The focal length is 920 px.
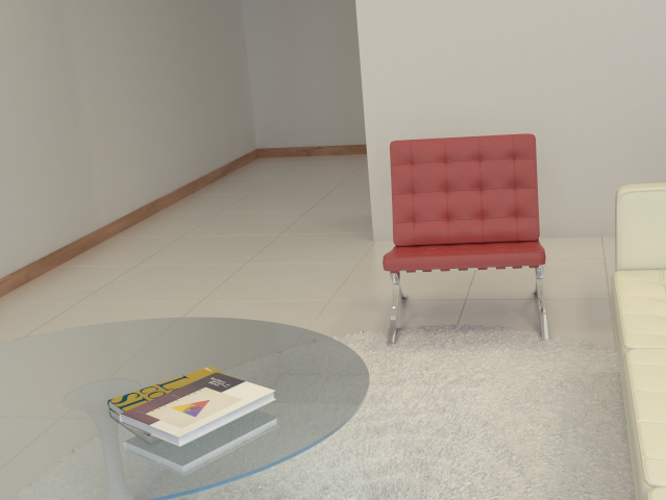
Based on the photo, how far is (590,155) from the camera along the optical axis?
17.6ft

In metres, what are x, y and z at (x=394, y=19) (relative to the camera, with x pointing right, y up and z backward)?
(0.36, 1.36, -5.43)

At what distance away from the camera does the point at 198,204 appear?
7.42 meters

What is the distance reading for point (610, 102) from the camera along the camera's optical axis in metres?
5.25

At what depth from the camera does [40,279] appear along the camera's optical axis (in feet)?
18.4

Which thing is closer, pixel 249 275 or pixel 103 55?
pixel 249 275

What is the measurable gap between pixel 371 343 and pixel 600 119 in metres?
2.19

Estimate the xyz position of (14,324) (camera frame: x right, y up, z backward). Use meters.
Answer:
(-1.61, -0.38, -4.82)

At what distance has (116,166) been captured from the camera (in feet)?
21.8

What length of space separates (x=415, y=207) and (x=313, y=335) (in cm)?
145

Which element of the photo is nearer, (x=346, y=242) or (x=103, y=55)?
(x=346, y=242)

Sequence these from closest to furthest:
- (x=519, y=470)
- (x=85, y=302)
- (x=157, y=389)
(x=157, y=389) → (x=519, y=470) → (x=85, y=302)

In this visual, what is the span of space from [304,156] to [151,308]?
15.5 ft

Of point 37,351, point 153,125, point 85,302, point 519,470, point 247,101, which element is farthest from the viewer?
point 247,101

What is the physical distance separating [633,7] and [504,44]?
745 mm

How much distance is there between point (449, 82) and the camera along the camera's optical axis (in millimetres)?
5448

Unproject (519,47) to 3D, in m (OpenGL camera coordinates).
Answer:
(1.09, 1.18, -5.29)

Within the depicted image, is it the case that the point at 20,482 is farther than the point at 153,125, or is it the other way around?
the point at 153,125

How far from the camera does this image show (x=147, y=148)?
23.4 feet

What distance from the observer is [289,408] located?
2533 millimetres

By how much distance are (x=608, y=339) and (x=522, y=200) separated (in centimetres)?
79

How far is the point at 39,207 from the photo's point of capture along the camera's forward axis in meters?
5.72

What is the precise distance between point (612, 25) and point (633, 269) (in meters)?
2.28
